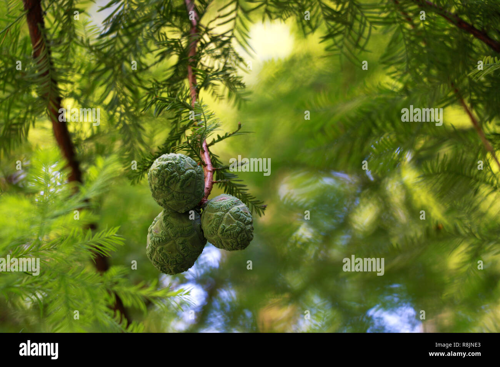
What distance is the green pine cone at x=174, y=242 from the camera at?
Close to 7.9 in.
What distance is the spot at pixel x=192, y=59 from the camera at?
Close to 10.5 in.
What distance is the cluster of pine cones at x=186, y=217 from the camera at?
Close to 8.1 in.
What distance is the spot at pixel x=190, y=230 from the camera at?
Close to 8.0 in.
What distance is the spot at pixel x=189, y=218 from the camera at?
Close to 8.1 in.
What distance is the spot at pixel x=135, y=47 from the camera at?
Close to 10.1 in.
